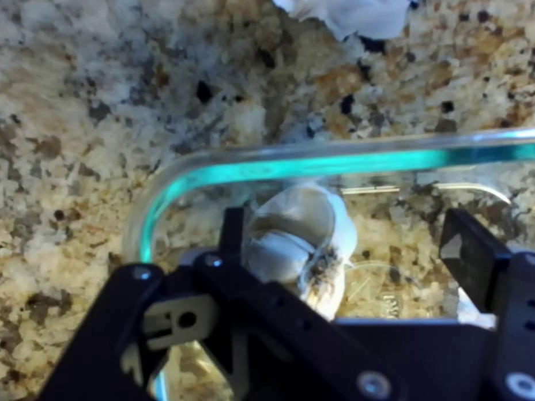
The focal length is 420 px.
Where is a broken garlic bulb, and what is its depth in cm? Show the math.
Location: (362, 10)
Edges: (287, 13), (405, 13)
Span in pixels = 405 - 287 = 118 px
Real span ≈ 4.4 cm
Depth = focal length * real span / span in pixels = 420 * 4.4 / 118 = 15.7 cm
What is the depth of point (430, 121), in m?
0.172
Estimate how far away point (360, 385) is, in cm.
6.9
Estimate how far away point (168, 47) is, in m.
0.170
